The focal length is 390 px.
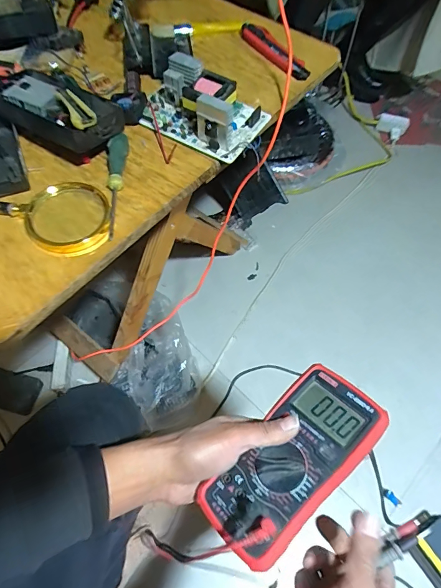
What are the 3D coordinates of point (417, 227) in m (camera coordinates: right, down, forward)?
(0.569, -0.191, 1.124)

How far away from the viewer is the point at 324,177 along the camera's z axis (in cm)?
118.7

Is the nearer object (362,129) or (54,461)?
(54,461)

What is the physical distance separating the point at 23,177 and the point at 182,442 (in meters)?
0.35

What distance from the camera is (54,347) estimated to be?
2.988 ft

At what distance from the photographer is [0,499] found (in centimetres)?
29.8

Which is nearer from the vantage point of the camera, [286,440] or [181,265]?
[286,440]

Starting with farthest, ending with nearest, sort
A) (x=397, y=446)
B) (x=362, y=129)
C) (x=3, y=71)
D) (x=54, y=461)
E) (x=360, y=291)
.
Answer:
1. (x=362, y=129)
2. (x=360, y=291)
3. (x=397, y=446)
4. (x=3, y=71)
5. (x=54, y=461)

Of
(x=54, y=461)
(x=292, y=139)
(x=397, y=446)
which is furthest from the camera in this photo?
(x=292, y=139)

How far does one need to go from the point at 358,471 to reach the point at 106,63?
89.4 centimetres

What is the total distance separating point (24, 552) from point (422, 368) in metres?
0.89

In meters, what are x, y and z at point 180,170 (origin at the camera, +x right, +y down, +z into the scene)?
(-0.050, -0.153, 0.483)

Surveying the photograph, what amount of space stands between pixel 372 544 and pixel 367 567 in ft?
0.06

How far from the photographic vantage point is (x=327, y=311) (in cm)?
100.7

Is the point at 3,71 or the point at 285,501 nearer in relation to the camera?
the point at 285,501

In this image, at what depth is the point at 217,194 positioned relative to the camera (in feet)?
4.06

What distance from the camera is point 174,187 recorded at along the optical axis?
469mm

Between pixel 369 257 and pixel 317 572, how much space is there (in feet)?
2.80

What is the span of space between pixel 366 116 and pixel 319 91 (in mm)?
238

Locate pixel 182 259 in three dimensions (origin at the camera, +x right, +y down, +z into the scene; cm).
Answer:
(-10.3, -9.3, 105.1)

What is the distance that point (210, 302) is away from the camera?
1009 millimetres

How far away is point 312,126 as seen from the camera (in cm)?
115.5

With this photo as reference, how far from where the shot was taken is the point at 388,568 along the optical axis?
33.9 cm
